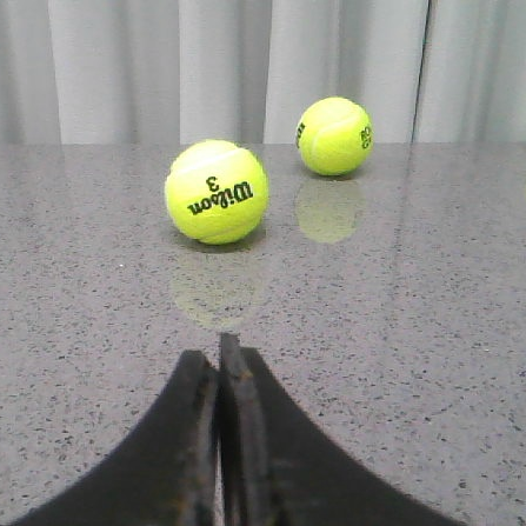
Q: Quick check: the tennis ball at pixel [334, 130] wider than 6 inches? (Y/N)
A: N.
